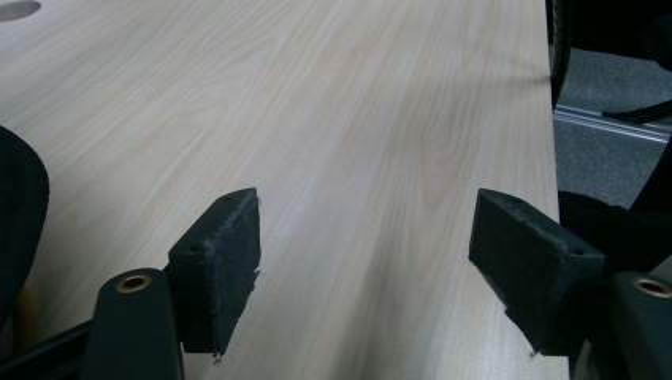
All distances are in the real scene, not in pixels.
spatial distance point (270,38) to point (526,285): 30.4 centimeters
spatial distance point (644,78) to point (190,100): 189.1 centimeters
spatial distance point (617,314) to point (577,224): 26.5 centimeters
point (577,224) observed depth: 28.1 centimeters
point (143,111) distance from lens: 25.0 centimeters
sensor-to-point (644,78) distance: 144.7 centimeters
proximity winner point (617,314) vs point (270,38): point (617,314)
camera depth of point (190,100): 25.8 centimeters
